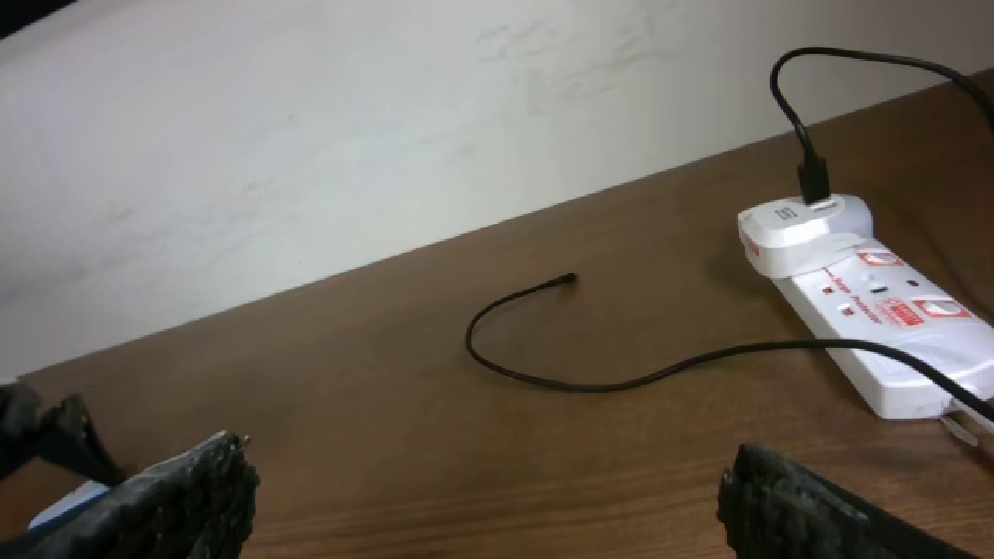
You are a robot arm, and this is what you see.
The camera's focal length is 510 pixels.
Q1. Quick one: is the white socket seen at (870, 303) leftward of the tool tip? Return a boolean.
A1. false

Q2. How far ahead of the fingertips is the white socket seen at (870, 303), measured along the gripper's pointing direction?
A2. 7.1 inches

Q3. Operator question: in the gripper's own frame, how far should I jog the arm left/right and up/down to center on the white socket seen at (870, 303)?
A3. right by 8.3 inches, then down by 2.3 inches

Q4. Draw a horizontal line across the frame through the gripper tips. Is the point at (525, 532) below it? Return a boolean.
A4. true

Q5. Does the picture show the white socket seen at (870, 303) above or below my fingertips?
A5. above

